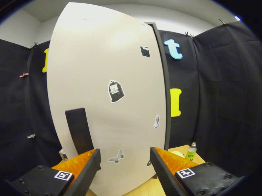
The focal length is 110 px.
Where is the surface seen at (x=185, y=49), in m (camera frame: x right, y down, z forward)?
(0.642, -0.655, 1.024)

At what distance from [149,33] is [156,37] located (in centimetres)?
4.5

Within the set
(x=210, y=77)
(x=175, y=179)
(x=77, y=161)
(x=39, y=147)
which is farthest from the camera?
(x=210, y=77)

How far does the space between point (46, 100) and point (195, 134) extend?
167.8cm

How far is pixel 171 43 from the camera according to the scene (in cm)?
98.6

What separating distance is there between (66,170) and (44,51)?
3.927 feet

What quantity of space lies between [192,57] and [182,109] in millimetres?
706

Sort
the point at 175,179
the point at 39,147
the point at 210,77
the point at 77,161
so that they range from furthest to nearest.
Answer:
the point at 210,77 → the point at 39,147 → the point at 77,161 → the point at 175,179

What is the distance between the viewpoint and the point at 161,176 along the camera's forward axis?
80 mm

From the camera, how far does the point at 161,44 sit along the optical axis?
1.291 feet

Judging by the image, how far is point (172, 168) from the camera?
8.1 centimetres

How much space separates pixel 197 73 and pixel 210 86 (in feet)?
0.776

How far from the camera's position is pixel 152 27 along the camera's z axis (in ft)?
1.248

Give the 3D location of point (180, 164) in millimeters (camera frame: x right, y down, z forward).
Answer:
(55, 79, 84)

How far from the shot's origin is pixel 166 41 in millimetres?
976

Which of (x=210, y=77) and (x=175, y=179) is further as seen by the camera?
(x=210, y=77)

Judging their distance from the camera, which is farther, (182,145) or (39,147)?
(182,145)

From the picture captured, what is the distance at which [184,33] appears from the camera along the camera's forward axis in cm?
103.0

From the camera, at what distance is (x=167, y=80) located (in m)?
0.402

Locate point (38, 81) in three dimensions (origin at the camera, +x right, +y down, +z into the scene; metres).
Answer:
(-0.861, -0.196, 0.729)

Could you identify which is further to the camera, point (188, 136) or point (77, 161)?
point (188, 136)

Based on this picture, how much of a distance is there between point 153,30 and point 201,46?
3.266 ft

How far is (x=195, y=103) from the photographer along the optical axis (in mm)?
1079
